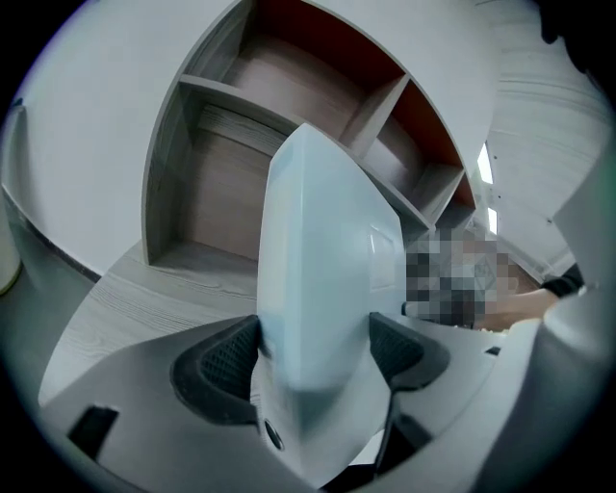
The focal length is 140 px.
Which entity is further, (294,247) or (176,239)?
(176,239)

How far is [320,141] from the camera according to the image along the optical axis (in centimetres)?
9.0

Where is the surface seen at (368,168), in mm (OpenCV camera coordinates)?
(101, -136, 225)

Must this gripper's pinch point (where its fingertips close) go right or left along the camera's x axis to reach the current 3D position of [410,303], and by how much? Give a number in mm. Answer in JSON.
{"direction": "right", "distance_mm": 145}

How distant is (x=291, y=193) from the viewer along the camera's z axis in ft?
0.24

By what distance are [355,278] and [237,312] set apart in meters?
0.27

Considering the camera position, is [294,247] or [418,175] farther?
[418,175]

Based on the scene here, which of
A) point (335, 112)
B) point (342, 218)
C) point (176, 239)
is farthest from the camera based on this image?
point (176, 239)

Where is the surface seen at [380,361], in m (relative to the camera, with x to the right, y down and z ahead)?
(0.040, 0.066, 0.065)

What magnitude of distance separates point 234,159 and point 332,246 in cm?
32.8

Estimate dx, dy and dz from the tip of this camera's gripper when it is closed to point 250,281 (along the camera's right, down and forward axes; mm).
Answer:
(-157, 36, 233)

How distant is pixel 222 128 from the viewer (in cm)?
22.4

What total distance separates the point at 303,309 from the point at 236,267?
35.3 cm

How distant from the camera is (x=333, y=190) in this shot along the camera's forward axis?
0.09 m

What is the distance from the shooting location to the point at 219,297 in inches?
10.32

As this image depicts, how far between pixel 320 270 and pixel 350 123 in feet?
1.21

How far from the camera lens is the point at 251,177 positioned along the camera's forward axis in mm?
305

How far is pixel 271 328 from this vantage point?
0.224ft

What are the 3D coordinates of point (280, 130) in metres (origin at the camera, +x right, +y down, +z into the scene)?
(-0.058, -0.225, 0.236)

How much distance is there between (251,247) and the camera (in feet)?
1.31

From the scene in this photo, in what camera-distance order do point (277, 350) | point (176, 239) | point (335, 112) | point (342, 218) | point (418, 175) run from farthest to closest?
point (418, 175) > point (176, 239) > point (335, 112) > point (342, 218) > point (277, 350)

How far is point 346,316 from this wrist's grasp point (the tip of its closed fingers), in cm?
3.5

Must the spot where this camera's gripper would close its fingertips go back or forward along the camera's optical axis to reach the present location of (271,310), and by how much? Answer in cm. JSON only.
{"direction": "back", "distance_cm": 4.0}

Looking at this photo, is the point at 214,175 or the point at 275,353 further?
the point at 214,175

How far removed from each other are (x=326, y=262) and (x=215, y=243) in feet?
1.30

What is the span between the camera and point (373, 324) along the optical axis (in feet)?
0.27

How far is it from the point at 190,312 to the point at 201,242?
0.22 m
